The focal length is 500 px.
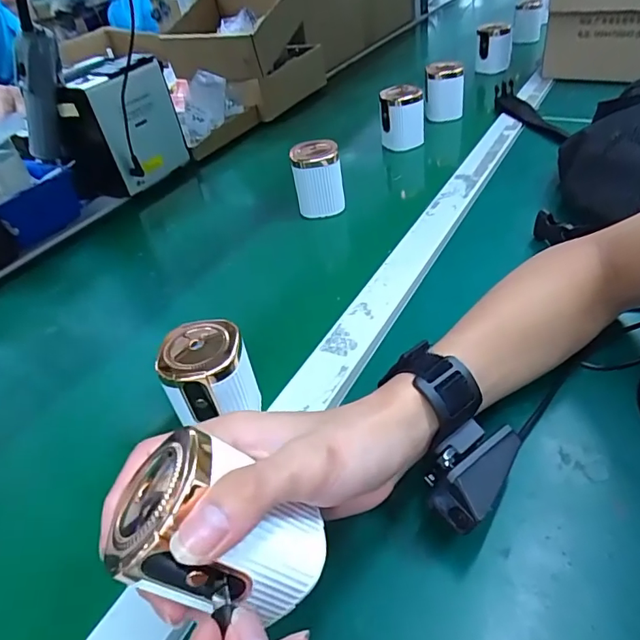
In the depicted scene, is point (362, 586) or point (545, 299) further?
point (545, 299)

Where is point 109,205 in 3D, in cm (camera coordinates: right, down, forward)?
(-28.8, -15.8, 69.2)

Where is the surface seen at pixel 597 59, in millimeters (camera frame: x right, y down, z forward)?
(433, -407, 748)

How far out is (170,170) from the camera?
2.380 ft

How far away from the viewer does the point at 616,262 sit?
315 mm

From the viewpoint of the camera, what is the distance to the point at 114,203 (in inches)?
27.32

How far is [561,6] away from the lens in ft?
2.397

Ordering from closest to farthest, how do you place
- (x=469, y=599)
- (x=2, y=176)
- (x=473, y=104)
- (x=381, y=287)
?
(x=469, y=599)
(x=381, y=287)
(x=2, y=176)
(x=473, y=104)

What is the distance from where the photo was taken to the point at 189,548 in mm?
164

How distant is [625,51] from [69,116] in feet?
2.604

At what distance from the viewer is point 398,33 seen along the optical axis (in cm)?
120.8

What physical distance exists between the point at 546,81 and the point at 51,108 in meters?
0.746

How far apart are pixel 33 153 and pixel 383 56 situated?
80.9 cm

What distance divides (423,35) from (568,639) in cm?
142.3

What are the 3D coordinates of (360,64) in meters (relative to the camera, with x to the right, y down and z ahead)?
(0.090, -0.564, 1.083)

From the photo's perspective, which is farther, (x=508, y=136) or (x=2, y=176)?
(x=508, y=136)

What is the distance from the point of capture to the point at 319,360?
396 millimetres

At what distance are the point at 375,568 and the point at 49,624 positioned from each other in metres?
0.522

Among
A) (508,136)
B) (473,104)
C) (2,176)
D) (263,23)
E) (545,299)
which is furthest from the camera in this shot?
(473,104)

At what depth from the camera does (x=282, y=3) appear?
2.612ft

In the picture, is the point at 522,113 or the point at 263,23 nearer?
the point at 522,113

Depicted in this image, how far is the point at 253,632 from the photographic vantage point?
0.569 feet

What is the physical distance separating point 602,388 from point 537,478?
9.3 cm
